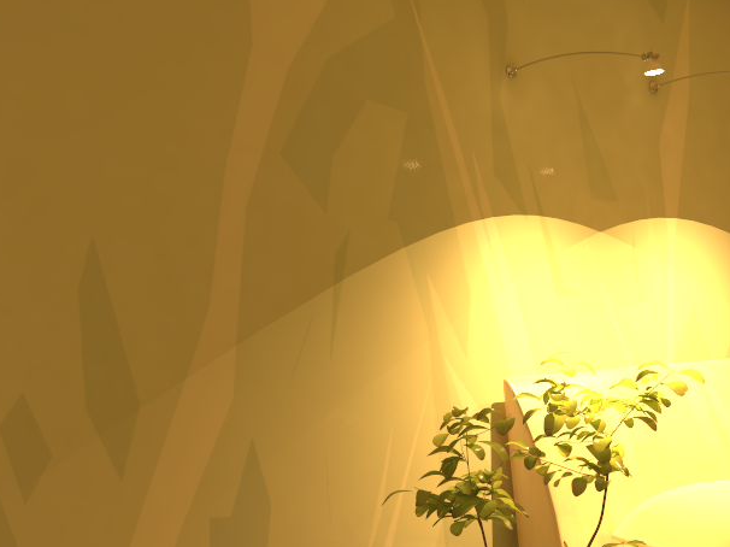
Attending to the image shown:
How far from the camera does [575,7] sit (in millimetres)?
3436

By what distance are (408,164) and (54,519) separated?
1350 mm

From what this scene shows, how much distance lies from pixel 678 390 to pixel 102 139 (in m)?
1.45

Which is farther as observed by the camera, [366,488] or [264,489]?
[366,488]

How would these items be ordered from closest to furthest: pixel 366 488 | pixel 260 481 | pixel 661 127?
pixel 260 481 → pixel 366 488 → pixel 661 127

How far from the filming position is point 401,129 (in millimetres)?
2973

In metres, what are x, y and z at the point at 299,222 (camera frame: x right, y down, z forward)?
(-0.17, -0.13, 2.74)

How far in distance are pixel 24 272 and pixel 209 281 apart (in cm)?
45

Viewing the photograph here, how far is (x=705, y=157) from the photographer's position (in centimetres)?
370

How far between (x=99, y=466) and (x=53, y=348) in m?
0.28

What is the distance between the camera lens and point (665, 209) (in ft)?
11.6

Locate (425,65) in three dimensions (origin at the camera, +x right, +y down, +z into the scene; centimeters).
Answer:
(17, -58, 305)

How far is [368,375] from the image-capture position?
279cm

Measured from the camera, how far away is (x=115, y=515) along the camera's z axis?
7.69ft

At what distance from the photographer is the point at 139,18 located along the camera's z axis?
8.41ft

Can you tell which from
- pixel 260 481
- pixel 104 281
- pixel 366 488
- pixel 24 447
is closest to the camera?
pixel 24 447

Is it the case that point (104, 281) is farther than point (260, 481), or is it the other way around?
point (260, 481)

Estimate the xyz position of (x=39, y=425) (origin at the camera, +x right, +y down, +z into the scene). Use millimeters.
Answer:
(-711, 332, 2275)

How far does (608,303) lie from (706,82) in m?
0.94

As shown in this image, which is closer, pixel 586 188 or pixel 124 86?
pixel 124 86

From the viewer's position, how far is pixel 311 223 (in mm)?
2760

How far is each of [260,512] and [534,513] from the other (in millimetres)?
794

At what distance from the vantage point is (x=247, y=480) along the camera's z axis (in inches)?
100
